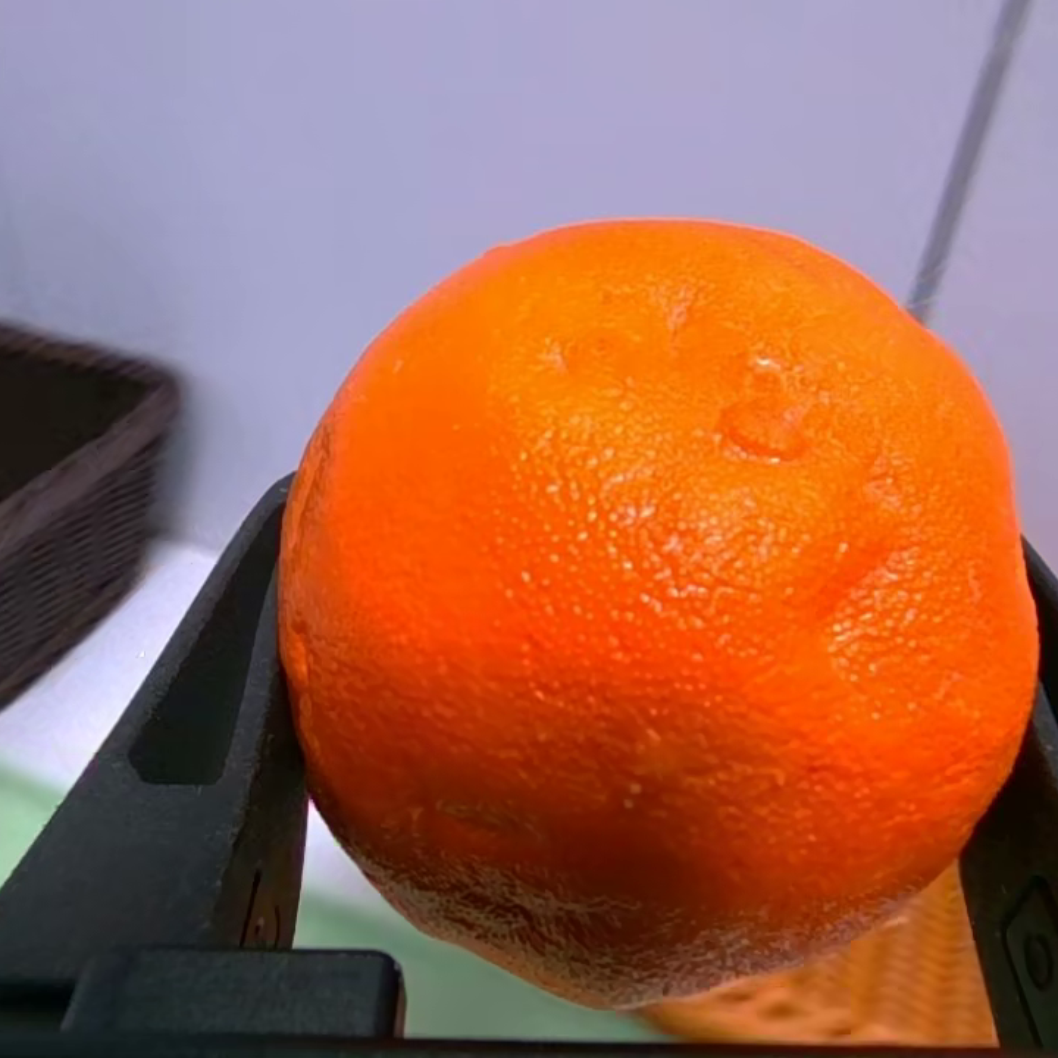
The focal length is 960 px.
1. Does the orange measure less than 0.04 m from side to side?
No
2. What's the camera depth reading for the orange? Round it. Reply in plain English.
0.07 m or so.
